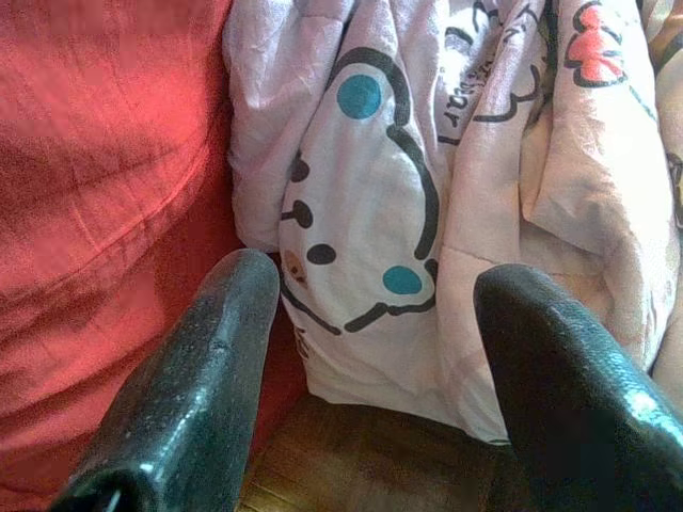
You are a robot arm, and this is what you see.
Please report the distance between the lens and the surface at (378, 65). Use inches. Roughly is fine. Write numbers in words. Ten inches
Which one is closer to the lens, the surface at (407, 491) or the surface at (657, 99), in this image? The surface at (657, 99)
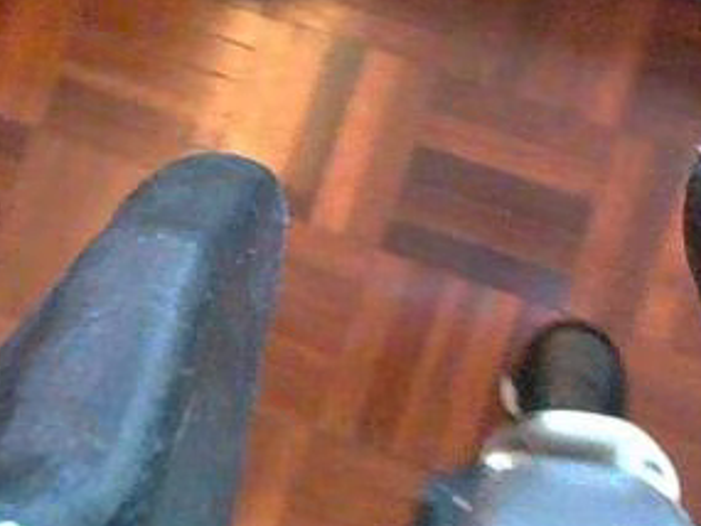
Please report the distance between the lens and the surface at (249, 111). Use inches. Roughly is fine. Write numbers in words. Twenty-eight inches
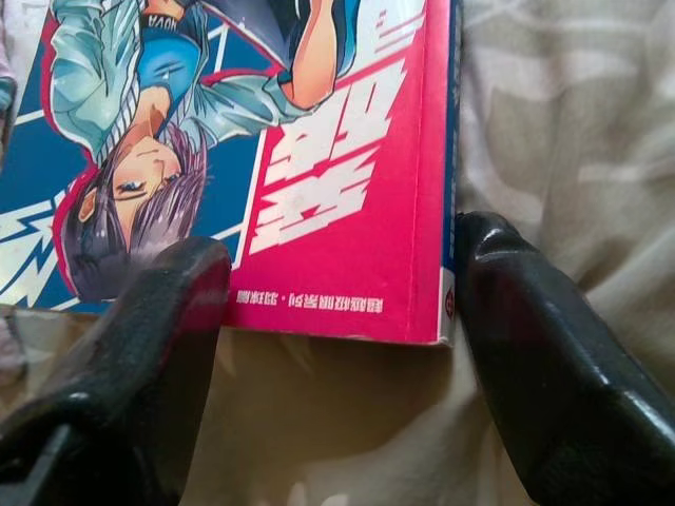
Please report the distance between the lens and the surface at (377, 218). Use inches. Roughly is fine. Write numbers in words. Four inches
